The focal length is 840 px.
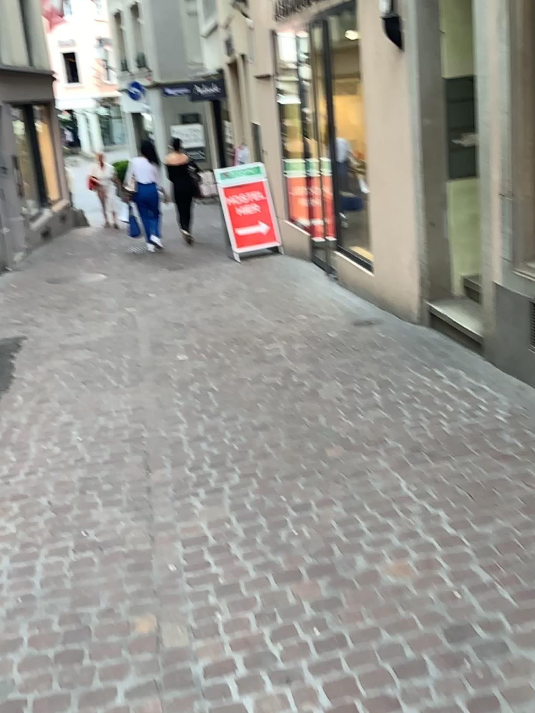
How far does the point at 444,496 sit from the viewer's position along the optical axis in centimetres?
339

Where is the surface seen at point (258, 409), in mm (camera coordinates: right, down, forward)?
(-46, 286, 4529)

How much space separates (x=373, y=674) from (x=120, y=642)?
80cm

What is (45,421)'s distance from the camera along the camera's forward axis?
4.61 metres

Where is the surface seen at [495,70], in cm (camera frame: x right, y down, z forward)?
(118, -147, 427)

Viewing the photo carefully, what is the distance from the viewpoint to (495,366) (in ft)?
15.5

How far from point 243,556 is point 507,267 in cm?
234

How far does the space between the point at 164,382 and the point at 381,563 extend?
2379 millimetres

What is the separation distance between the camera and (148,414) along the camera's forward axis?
15.1ft

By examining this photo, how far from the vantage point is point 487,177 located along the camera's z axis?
454 cm

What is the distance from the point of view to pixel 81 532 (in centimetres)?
345

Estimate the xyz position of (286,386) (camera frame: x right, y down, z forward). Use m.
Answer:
(0.11, 0.17, 4.81)

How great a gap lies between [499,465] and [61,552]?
1839mm

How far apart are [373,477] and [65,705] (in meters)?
1.70

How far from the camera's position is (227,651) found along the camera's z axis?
255 cm

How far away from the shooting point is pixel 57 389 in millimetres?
4993

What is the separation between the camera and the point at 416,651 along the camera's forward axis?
2.44 m
